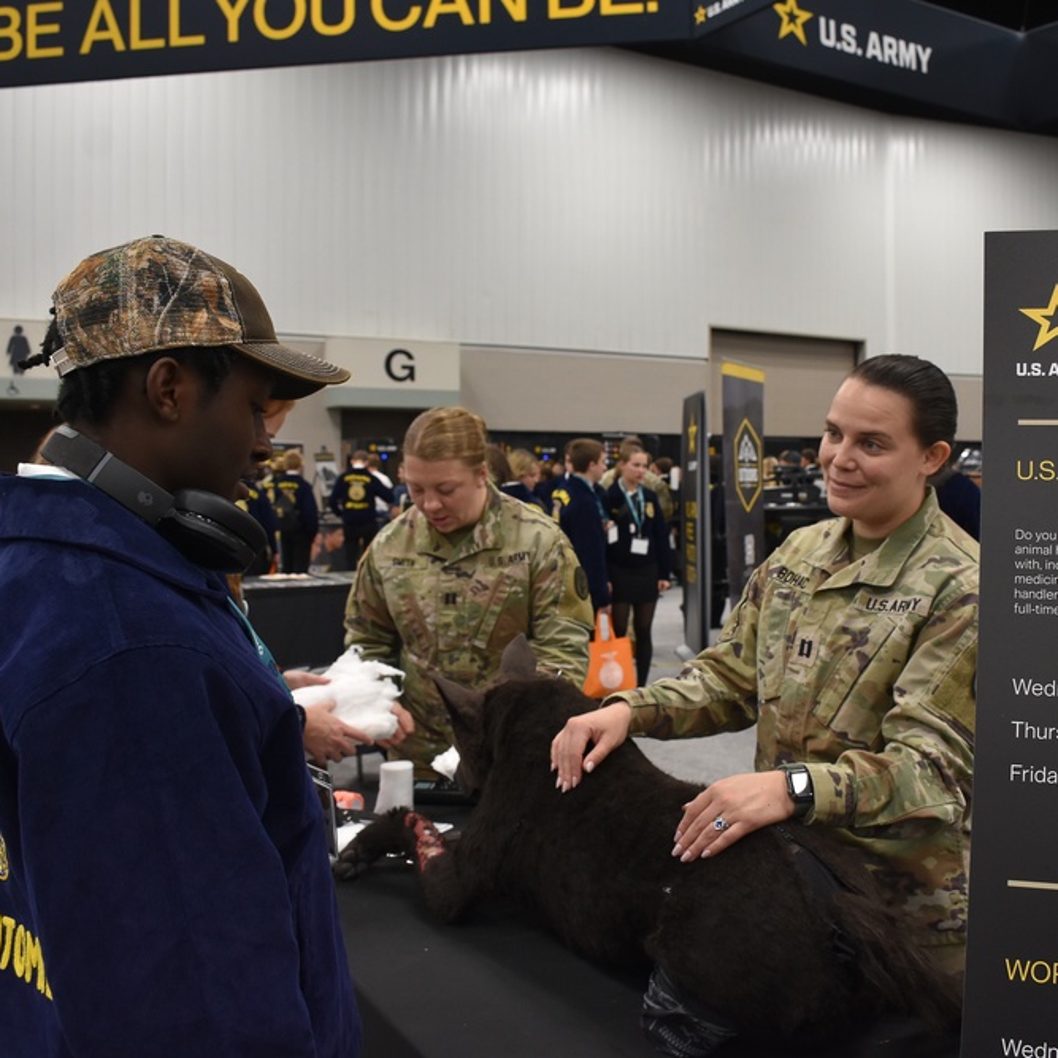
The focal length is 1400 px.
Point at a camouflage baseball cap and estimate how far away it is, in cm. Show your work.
Position in the image: (173, 314)
Opposite edges: (59, 286), (351, 375)
Apparent span = sqrt((351 - 59)^2 + (375 - 286)^2) = 305 px
Physical span ≈ 26.1 cm
Depth = focal length * physical span / apparent span = 1400 * 26.1 / 305 = 119.8 cm
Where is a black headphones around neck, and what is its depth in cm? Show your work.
Position in the image: (162, 509)
Opposite edges: (48, 440), (257, 555)
Apparent span = sqrt((257 - 48)^2 + (555 - 440)^2) = 239 px
Physical span ≈ 20.5 cm
Depth = focal length * physical span / apparent span = 1400 * 20.5 / 239 = 120.1 cm
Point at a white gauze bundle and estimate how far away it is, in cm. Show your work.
Position in the image: (357, 693)
Opposite edges: (299, 687), (391, 705)
Apparent span = sqrt((391 - 299)^2 + (705 - 687)^2) = 94 px
Physical span ≈ 13.3 cm
Depth = focal length * physical span / apparent span = 1400 * 13.3 / 94 = 198.1 cm
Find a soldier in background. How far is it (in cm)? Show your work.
Position in the image: (846, 662)
Opposite edges: (812, 824), (903, 357)
Apparent span = sqrt((903 - 812)^2 + (824 - 357)^2) = 476 px
Physical span ≈ 62.6 cm
Depth = focal length * physical span / apparent span = 1400 * 62.6 / 476 = 184.1 cm
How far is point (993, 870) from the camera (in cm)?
140.3
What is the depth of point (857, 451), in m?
1.869
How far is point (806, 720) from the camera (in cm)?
187.1
